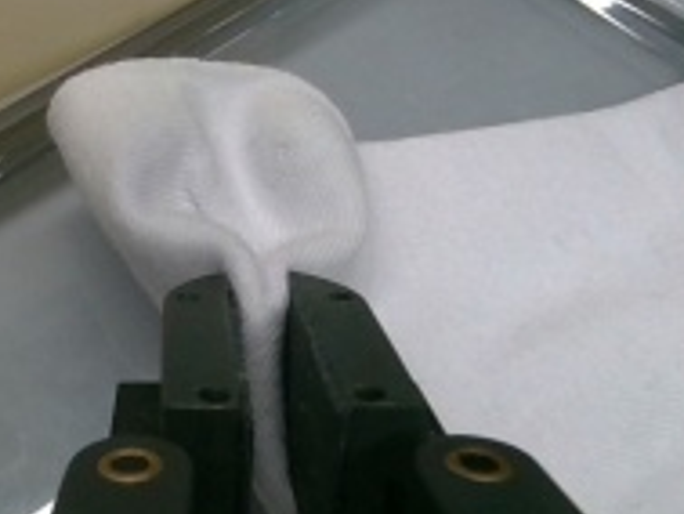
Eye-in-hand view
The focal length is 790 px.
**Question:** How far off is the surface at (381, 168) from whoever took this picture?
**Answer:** around 15.0 cm

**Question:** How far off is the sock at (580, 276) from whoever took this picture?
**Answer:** around 14.4 cm

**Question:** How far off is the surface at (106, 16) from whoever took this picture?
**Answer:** around 14.6 cm

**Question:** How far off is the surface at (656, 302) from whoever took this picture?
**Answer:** around 14.3 cm

